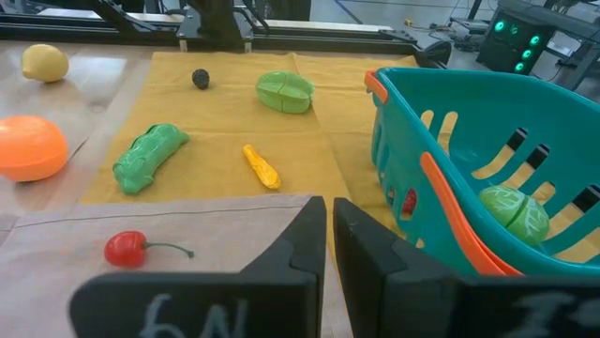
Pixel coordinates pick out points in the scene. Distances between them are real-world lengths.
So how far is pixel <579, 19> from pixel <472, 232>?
Approx. 342 cm
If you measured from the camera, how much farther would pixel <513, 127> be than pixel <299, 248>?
Approx. 22 cm
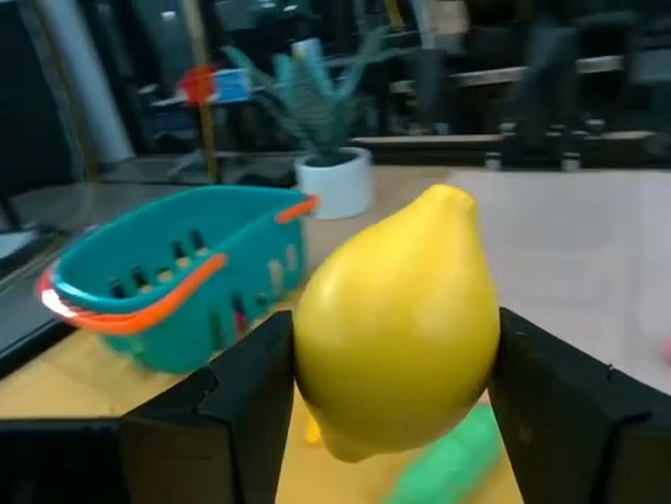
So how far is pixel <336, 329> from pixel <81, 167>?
Approx. 468 cm
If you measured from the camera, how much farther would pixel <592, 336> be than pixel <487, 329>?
Approx. 26 cm
